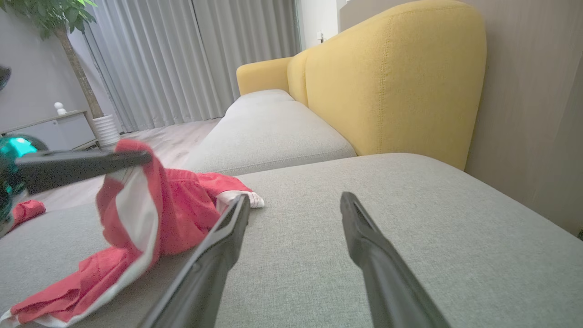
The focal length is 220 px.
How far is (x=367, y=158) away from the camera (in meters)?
0.486

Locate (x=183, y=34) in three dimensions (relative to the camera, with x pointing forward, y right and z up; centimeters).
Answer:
(314.2, -155.6, 211.8)

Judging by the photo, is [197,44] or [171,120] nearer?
[197,44]

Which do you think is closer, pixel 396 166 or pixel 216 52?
pixel 396 166

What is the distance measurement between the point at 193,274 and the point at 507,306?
24.5 centimetres

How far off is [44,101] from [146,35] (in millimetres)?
1588

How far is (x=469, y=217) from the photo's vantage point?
272 mm

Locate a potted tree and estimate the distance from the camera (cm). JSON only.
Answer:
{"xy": [78, 68], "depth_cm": 260.5}

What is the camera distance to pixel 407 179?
1.217ft

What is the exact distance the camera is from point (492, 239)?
23.6cm

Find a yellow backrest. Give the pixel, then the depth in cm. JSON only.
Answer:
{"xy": [387, 82], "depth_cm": 55.8}

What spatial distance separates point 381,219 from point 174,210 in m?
0.243

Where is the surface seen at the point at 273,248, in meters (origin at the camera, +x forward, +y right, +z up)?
(0.260, -0.022, -0.077)

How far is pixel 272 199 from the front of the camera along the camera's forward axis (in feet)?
1.158

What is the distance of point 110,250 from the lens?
24.7 centimetres

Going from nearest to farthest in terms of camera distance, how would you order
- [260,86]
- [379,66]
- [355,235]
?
[355,235] → [379,66] → [260,86]

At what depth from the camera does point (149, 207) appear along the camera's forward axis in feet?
0.668

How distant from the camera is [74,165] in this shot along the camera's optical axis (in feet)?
0.495

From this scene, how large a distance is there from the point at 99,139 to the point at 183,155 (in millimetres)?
1496
